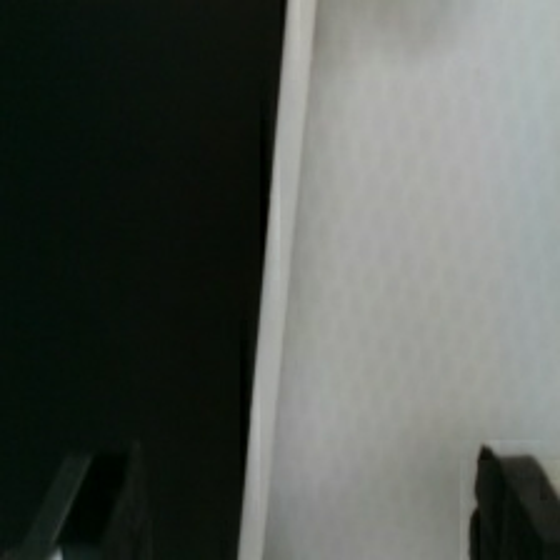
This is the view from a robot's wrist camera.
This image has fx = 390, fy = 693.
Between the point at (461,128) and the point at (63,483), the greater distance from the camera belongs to the point at (461,128).
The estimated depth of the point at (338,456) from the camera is 13.8 cm.
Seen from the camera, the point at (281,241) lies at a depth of 10.4 cm.
